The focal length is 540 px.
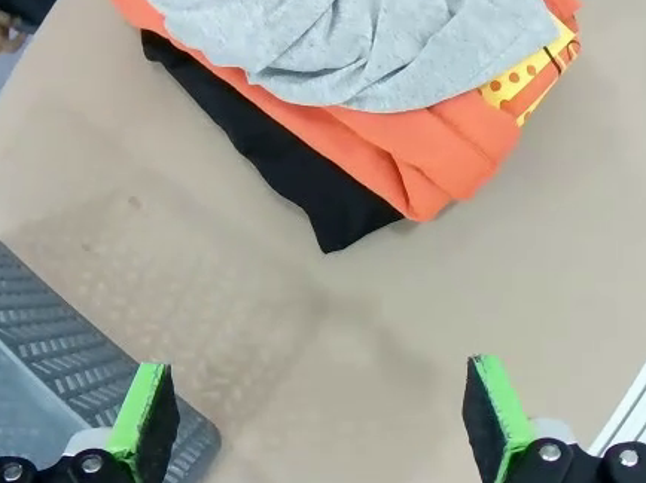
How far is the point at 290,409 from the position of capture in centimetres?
39.4

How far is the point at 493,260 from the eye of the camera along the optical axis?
1.235 ft

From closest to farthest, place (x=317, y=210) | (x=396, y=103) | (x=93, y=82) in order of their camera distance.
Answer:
(x=396, y=103)
(x=317, y=210)
(x=93, y=82)

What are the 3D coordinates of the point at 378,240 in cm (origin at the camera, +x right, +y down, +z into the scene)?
(4.0, -0.1, 38.7)

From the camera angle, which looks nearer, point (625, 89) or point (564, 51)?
point (564, 51)

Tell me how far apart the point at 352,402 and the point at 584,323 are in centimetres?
18.3

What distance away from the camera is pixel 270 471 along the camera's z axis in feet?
1.297

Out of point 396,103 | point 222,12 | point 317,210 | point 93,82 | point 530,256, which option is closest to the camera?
point 222,12

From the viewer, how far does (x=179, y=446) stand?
0.337 metres

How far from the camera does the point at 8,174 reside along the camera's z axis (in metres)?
0.429

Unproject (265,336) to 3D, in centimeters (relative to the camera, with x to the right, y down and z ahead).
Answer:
(-4.2, 7.1, 39.7)

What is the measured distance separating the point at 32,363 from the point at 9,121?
25.3 cm

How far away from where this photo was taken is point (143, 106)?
411 millimetres

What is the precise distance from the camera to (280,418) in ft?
1.295

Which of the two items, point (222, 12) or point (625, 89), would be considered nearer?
point (222, 12)

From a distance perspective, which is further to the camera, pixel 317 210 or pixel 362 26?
pixel 317 210

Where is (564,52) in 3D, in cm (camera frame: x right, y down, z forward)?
(14.9, -11.3, 29.2)

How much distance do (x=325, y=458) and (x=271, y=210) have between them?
7.65 inches

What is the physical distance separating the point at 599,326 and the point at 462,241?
4.98 inches

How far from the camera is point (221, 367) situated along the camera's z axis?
15.78 inches

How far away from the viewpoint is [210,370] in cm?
40.2

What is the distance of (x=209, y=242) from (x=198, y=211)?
1.00 inches

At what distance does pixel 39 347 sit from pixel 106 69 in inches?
9.39
